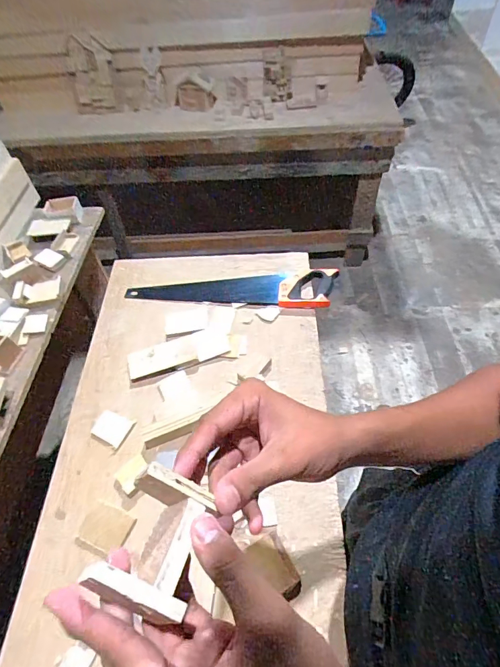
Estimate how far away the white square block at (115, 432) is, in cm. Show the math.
Endpoints: (97, 418), (127, 437)
Physical span ≈ 7.1 cm
Span in the image = √((127 − 97)² + (437 − 418)²) = 36 px
Focal length ≈ 390 px
Distance = focal length × physical span ÷ span in the image = 390 × 7.1 ÷ 36 = 76.9 cm
